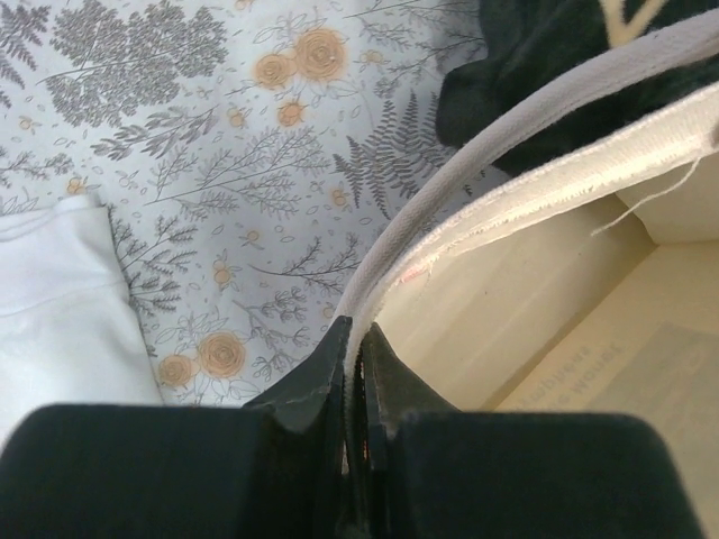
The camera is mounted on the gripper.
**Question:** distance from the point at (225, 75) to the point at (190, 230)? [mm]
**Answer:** 133 mm

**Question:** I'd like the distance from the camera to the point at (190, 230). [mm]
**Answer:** 363 mm

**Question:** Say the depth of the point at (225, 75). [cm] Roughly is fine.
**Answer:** 36 cm

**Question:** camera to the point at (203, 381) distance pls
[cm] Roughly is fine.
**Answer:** 36 cm

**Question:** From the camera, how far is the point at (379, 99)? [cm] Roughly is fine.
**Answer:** 37 cm

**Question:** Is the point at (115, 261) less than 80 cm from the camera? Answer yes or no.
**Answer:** Yes

